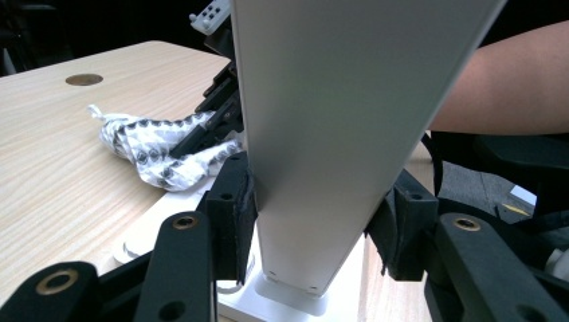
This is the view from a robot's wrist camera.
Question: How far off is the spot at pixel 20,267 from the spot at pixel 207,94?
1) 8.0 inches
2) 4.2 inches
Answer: 1)

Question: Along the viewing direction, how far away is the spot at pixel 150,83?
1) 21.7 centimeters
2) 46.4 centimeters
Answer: 2)

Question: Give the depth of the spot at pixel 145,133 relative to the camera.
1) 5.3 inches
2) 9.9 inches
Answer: 2)

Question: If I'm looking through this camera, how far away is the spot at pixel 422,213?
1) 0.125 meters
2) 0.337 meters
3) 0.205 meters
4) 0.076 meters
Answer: 4)

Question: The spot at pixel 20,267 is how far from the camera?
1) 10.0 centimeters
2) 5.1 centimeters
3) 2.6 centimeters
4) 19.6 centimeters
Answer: 4)

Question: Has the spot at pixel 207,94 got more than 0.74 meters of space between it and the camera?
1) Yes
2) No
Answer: 2)

